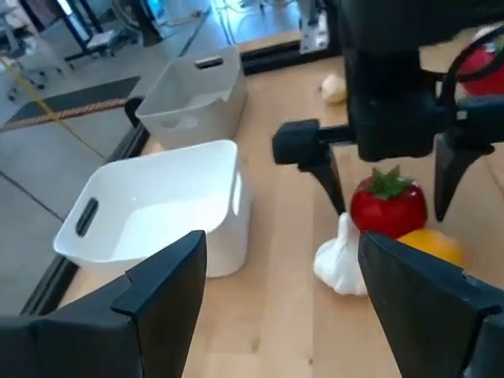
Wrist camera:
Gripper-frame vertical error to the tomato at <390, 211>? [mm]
down: 60
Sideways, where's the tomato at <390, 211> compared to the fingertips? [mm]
right: 107
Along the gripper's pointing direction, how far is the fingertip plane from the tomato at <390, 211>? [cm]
17.4
